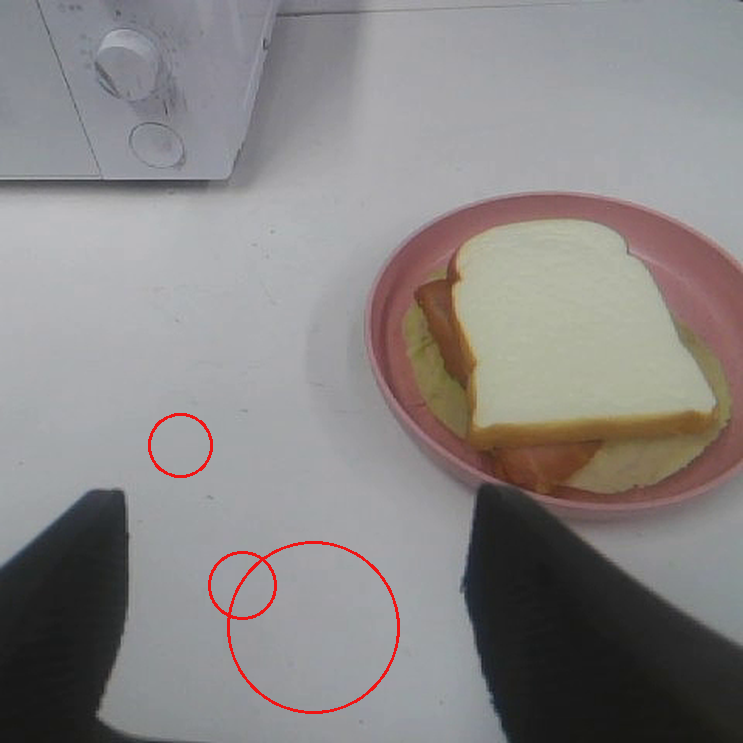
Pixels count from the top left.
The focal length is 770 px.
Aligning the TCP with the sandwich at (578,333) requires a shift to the right.
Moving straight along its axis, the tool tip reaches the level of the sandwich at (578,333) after 24.9 cm.
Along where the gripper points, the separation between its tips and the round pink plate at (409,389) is 26.9 cm.
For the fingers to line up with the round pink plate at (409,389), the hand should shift 6.4 cm to the right.
